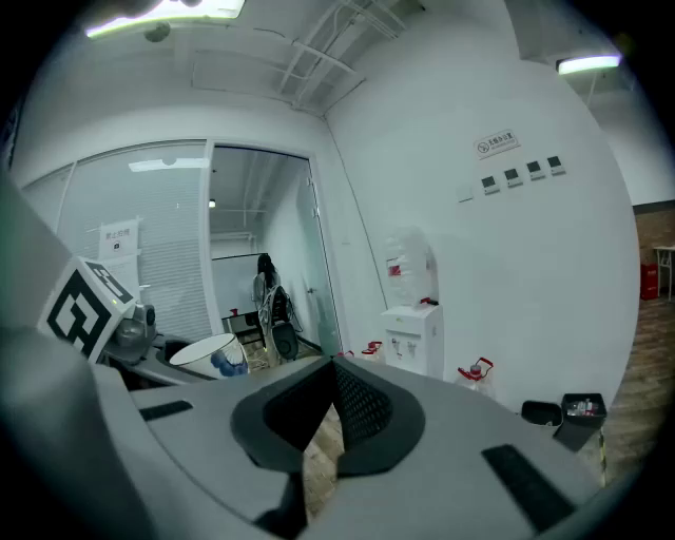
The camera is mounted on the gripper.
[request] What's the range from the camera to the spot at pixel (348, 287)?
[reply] 142.1 cm
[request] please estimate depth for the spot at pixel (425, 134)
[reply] 78.9 cm
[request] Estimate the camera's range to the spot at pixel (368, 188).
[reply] 124.0 cm
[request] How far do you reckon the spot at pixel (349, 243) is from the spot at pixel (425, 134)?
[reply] 105.8 cm
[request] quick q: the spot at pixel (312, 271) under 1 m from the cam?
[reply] no
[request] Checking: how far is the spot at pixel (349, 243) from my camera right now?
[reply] 147.2 cm
